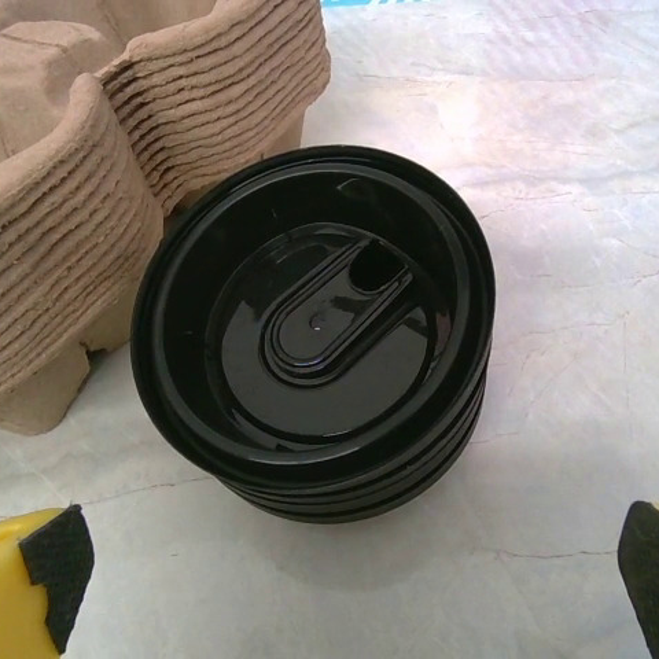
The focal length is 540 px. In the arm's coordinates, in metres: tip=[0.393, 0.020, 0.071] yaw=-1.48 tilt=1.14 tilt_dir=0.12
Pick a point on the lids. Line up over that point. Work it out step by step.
Lids: pixel (315, 330)
Spot straight below the gripper: (372, 611)
Gap right in the image ≈ -0.012 m
Gap up in the image ≈ 0.059 m
Image right, in the arm's axes = (cos(yaw), sin(yaw)) = (cos(-1.48), sin(-1.48)) = (0.091, -0.996)
Image up, in the arm's axes = (-sin(yaw), cos(yaw)) = (0.996, 0.091)
Move = gap right × image right + gap up × image up = -0.012 × (0.091, -0.996) + 0.059 × (0.996, 0.091) = (0.058, 0.017) m
Goal = tip + move = (0.393, 0.020) + (0.058, 0.017) = (0.451, 0.037) m
Distance to move = √(0.058² + 0.017²) = 0.060 m
Lined up before moving (within 0.02 m)? 0.060 ≥ 0.02, so no
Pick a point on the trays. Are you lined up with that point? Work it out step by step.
Trays: pixel (37, 206)
Spot straight below the gripper: (372, 611)
Gap right in the image ≈ -0.073 m
Gap up in the image ≈ 0.071 m
Image right, in the arm's axes = (cos(yaw), sin(yaw)) = (cos(-1.48), sin(-1.48)) = (0.091, -0.996)
Image up, in the arm's axes = (-sin(yaw), cos(yaw)) = (0.996, 0.091)
Move = gap right × image right + gap up × image up = -0.073 × (0.091, -0.996) + 0.071 × (0.996, 0.091) = (0.064, 0.079) m
Goal = tip + move = (0.393, 0.020) + (0.064, 0.079) = (0.457, 0.099) m
Distance to move = √(0.064² + 0.079²) = 0.102 m
Lined up (within 0.02 m)? 0.102 ≥ 0.02, so no
